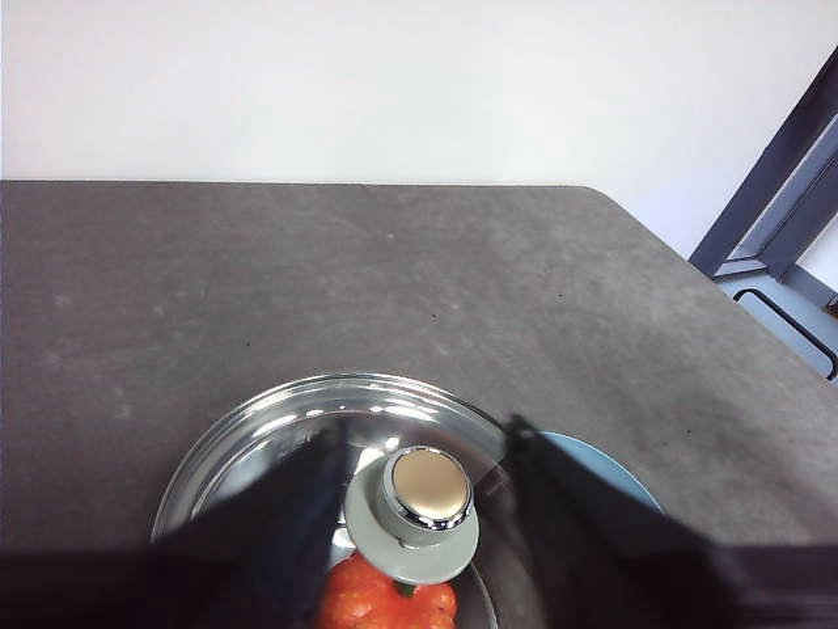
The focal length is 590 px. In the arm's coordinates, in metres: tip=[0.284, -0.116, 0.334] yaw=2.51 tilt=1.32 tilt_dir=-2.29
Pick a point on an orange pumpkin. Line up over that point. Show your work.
Orange pumpkin: pixel (380, 598)
Where the gripper would land: below the picture
Error right in the picture ≈ 0.038 m
Error up in the picture ≈ 0.082 m
Picture right, in the arm's axes = (cos(yaw), sin(yaw)) = (cos(2.51), sin(2.51)) = (-0.807, 0.590)
Picture up, in the arm's axes = (-sin(yaw), cos(yaw)) = (-0.590, -0.807)
Move = error right * picture right + error up * picture up = 0.038 * (-0.807, 0.590) + 0.082 * (-0.590, -0.807) = (-0.079, -0.044) m
New position = tip + move = (0.284, -0.116) + (-0.079, -0.044) = (0.205, -0.160) m
Distance to move = sqrt((-0.079)^2 + (-0.044)^2) = 0.090 m
Lined up before the move (within 0.02 m)? 0.090 >= 0.02, so no
